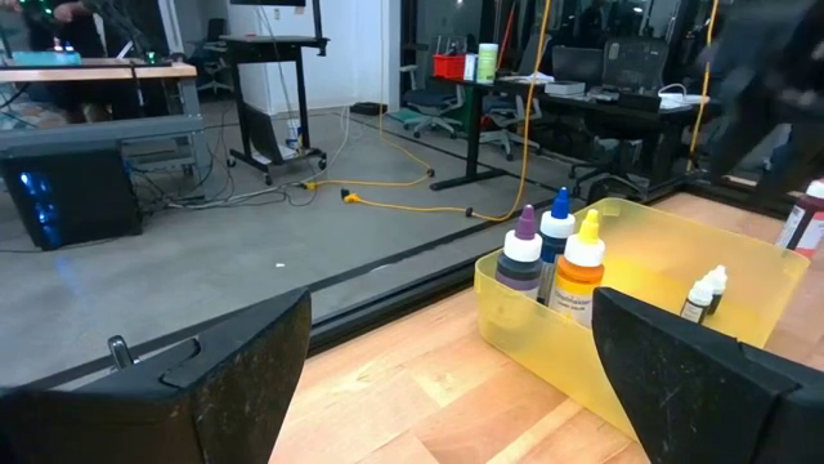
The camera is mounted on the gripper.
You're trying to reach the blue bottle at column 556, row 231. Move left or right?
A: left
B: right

B

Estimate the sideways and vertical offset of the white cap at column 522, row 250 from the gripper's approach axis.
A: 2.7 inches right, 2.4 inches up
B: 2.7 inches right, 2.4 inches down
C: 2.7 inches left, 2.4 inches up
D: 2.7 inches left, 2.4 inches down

B

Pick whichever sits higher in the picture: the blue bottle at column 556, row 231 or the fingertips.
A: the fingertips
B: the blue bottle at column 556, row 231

B

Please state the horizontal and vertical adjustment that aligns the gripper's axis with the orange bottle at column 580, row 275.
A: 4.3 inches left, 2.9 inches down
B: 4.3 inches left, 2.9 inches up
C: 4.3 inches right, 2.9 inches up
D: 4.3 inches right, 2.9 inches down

D

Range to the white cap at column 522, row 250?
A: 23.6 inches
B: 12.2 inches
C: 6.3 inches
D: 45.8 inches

B

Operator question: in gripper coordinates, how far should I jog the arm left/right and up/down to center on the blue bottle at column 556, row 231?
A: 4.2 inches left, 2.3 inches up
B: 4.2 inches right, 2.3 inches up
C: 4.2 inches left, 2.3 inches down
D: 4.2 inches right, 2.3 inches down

D

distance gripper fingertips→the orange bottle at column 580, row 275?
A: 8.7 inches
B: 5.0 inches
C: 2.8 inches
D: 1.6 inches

A

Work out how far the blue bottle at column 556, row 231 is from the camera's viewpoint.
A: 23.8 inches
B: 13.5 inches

B

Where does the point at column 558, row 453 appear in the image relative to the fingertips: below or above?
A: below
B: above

A

